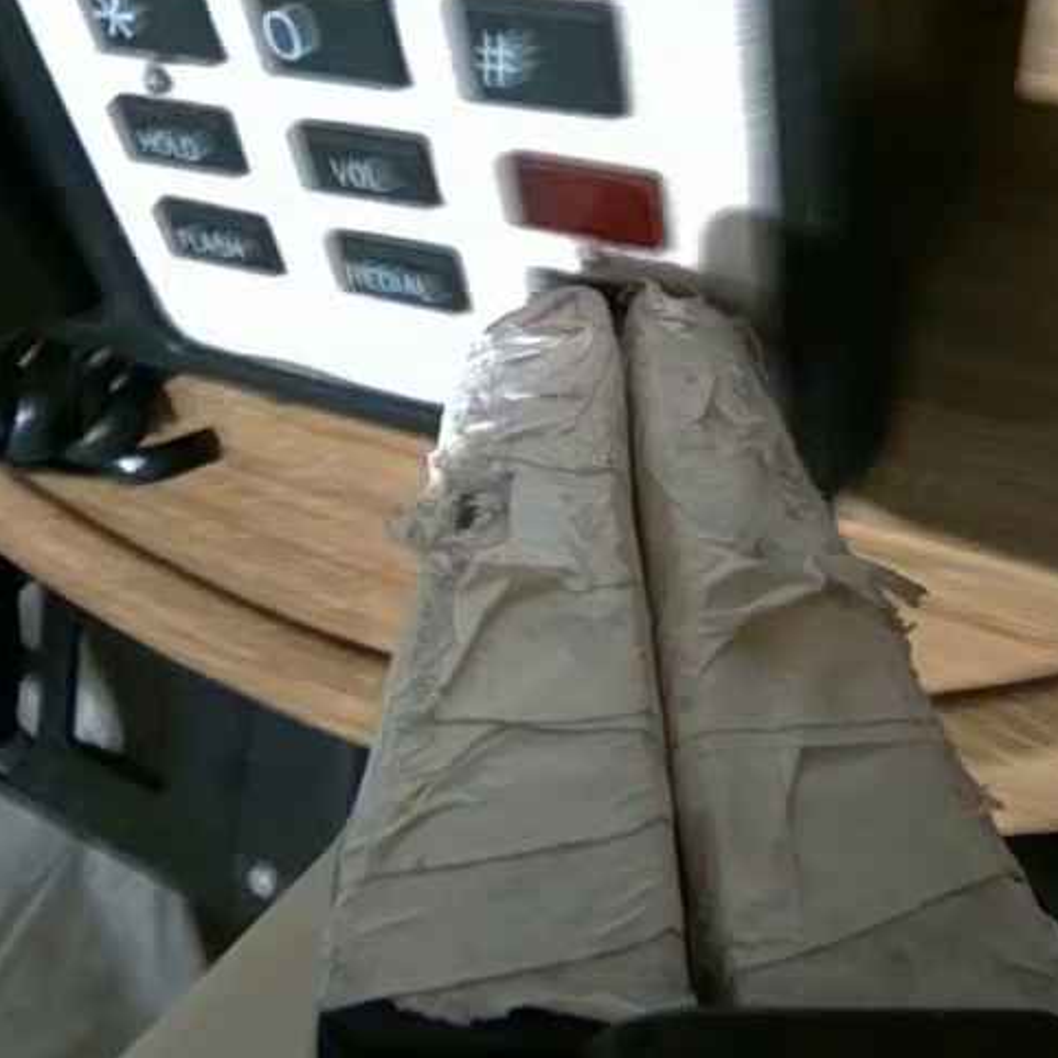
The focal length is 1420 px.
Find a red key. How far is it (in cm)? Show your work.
Location: (584, 200)
Edge pixels: (509, 191), (665, 216)
Size in the image = sqrt((665 - 509)^2 + (216 - 191)^2) = 158 px
Actual size ≈ 1.4 cm
Depth = focal length * actual size / size in the image = 1420 * 1.4 / 158 = 12.6 cm
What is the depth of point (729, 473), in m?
0.106
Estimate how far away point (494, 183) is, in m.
0.125
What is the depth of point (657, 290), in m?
0.125
